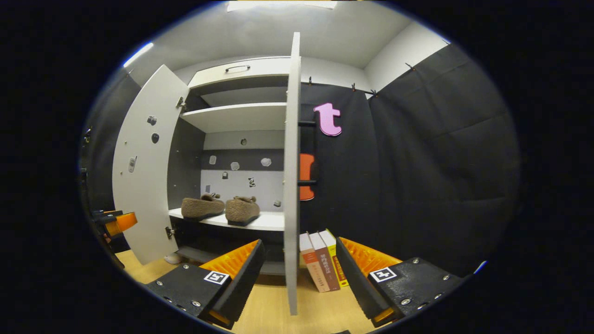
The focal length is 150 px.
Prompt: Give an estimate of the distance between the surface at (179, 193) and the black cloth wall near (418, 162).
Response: about 125.2 centimeters

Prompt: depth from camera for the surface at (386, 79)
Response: about 123.8 centimeters

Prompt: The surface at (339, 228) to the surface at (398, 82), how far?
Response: about 123.5 centimeters

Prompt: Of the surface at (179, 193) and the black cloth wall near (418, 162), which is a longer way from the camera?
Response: the black cloth wall near (418, 162)

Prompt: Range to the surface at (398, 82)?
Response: about 69.3 centimeters

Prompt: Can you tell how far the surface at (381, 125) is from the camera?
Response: about 94.5 centimeters

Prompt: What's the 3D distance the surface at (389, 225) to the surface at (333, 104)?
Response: about 105.1 centimeters

